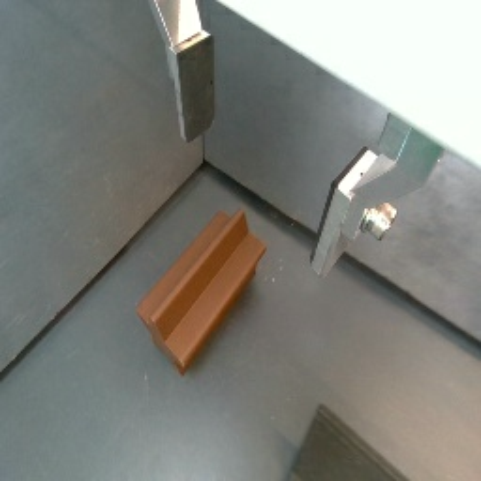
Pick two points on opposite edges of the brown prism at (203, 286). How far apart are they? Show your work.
Actual size: about 5.1 cm
Edges: (175, 265), (229, 305)
Apparent size = sqrt((229 - 175)^2 + (305 - 265)^2) = 67 px
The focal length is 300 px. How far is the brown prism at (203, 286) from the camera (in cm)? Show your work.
Depth = focal length * actual size / apparent size = 300 * 5.1 / 67 = 22.8 cm
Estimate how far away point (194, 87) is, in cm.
14.9
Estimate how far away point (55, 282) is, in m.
0.250
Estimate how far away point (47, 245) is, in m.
0.248
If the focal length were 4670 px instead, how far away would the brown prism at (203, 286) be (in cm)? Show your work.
Depth = focal length * actual size / apparent size = 4670 * 5.1 / 67 = 355.5 cm
